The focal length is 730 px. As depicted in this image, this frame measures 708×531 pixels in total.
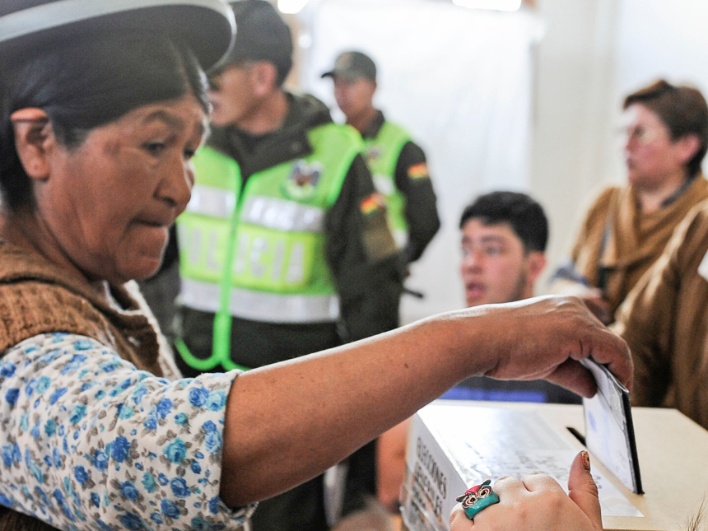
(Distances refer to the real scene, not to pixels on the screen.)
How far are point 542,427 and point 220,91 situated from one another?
1.43 m

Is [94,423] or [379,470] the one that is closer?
[94,423]

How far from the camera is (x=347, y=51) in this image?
11.0 ft

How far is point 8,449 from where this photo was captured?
2.29 ft

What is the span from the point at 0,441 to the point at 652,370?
1.09m

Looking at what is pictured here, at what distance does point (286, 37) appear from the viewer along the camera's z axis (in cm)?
206

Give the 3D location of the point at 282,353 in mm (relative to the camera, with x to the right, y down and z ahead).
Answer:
(-188, 233, 1929)

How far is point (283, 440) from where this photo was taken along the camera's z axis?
0.62 metres

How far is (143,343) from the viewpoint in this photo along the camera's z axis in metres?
1.00

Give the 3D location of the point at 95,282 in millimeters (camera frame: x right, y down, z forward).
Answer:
(-354, 24, 1011)

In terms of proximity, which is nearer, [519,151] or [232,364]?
[232,364]

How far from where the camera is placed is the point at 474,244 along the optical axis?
2144 mm

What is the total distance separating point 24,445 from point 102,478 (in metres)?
0.10

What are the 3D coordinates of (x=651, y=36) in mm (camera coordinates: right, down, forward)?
(1536, -1181, 3706)

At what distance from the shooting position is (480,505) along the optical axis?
637 millimetres

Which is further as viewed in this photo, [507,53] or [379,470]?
[507,53]

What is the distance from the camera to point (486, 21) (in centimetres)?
389

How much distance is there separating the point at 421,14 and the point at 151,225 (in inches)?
127

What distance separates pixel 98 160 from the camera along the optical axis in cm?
86

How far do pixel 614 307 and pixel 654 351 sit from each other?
884mm

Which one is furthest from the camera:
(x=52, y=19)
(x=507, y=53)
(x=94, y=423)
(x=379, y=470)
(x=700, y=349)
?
(x=507, y=53)

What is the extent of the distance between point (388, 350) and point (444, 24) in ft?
11.6

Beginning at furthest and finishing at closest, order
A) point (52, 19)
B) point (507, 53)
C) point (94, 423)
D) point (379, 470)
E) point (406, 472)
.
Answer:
1. point (507, 53)
2. point (379, 470)
3. point (406, 472)
4. point (52, 19)
5. point (94, 423)
